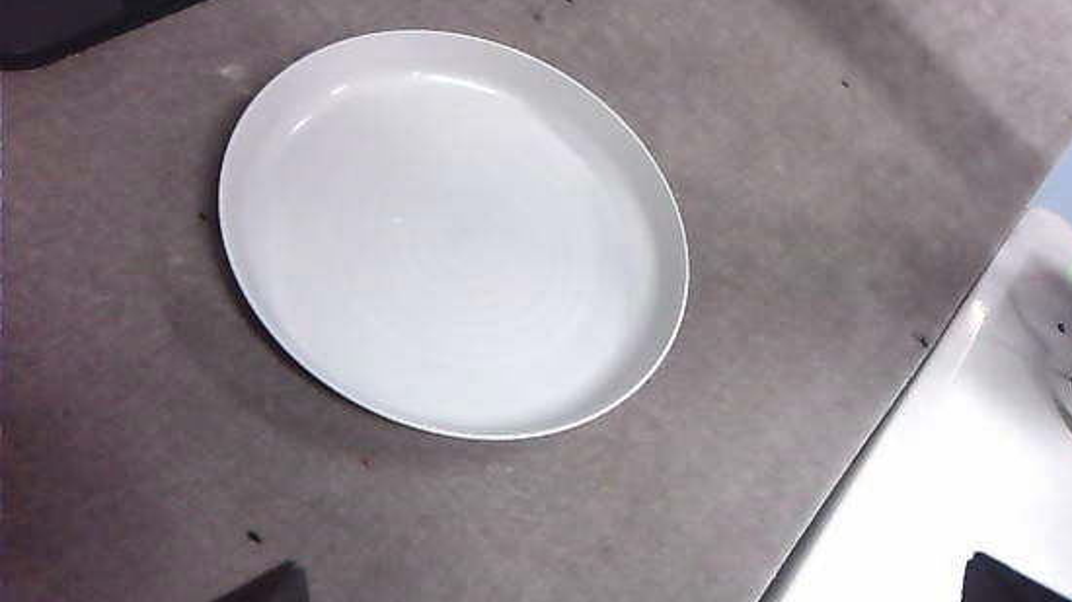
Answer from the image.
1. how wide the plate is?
Edge to edge, the plate spans 19 centimeters.
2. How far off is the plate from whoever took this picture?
From where the picture was taken, the plate is about 37 centimeters away.
